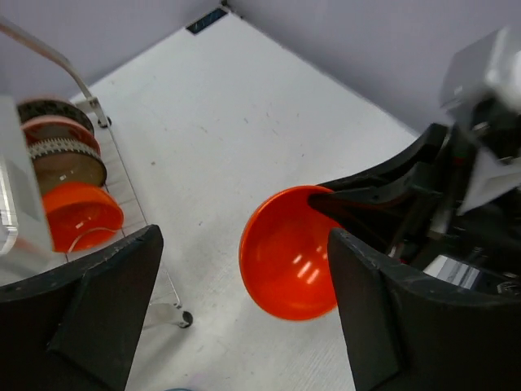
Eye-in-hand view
With respect to the fingertips, the orange bowl at (282, 250) shows up on the right side of the frame.
Looking at the image, the dish rack at (165, 309) is positioned relative to the orange bowl at (282, 250) in this vertical direction: down.
For the orange bowl at (282, 250) to get to the dish rack at (165, 309), it must be dragged across the image to the left.
